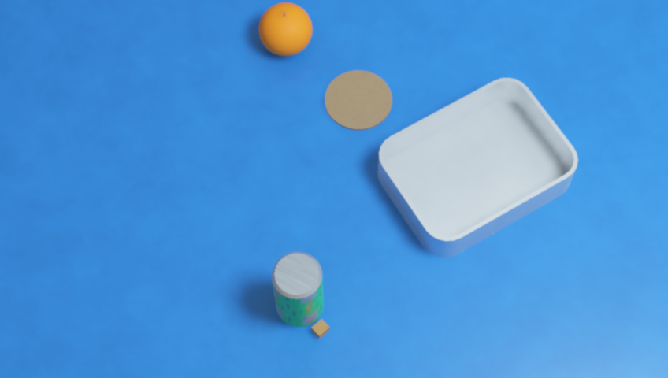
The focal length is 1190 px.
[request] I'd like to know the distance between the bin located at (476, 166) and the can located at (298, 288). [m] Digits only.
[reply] 0.37
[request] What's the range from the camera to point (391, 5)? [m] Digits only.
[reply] 1.87
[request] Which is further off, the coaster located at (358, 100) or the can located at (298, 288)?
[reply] coaster
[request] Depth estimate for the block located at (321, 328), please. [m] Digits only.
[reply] 1.63
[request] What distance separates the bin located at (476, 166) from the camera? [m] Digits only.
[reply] 1.75
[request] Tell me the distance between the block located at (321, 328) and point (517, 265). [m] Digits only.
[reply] 0.29
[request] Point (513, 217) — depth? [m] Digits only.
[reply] 1.69
